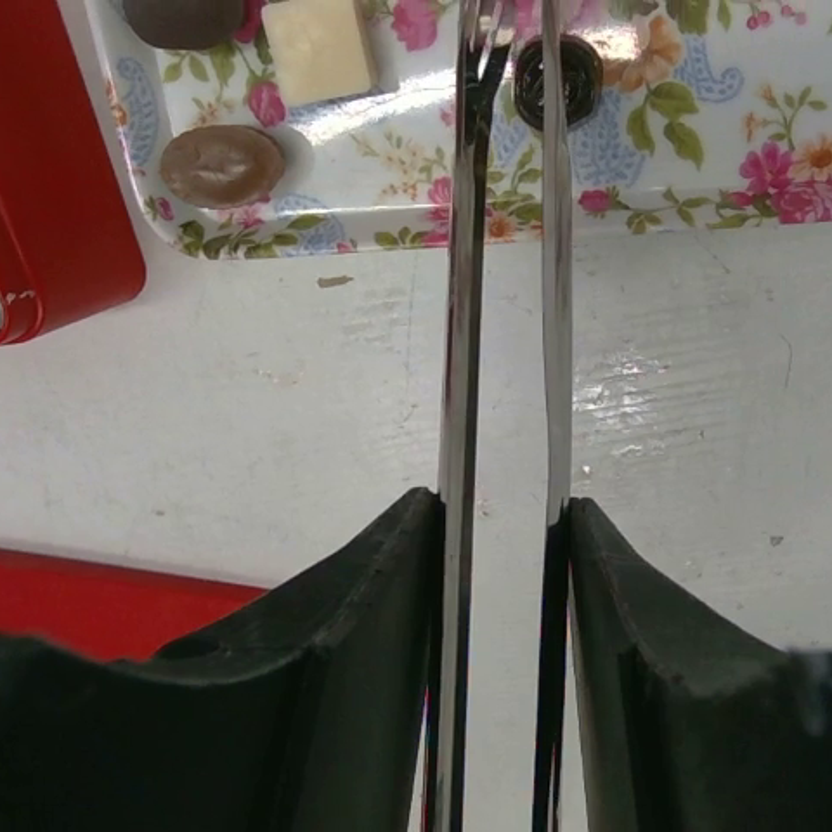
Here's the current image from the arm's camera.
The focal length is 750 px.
<question>Suppose a robot must pull the flowered tray at <768, 120>, not push it, so it ends up further off-centre in the image. Which side of the flowered tray at <768, 120> should the gripper hold, left or right?</question>
<answer>right</answer>
<question>Was the camera aimed too far left to have the flowered tray at <768, 120> centred?</question>
<answer>yes</answer>
